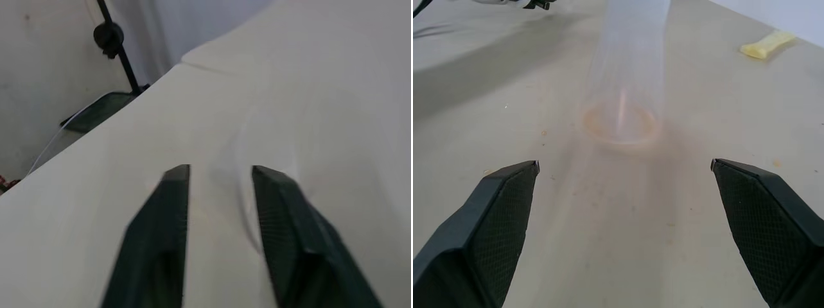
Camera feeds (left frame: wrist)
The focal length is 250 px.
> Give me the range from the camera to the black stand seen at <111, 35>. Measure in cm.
Close to 82.9 cm.
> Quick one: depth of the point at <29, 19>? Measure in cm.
76.3 cm from the camera.
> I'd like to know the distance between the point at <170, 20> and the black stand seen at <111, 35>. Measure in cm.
Around 21.9 cm.
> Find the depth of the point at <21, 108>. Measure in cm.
Close to 78.6 cm.
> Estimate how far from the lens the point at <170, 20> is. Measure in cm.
About 90.1 cm from the camera.
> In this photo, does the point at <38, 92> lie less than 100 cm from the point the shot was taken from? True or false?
true
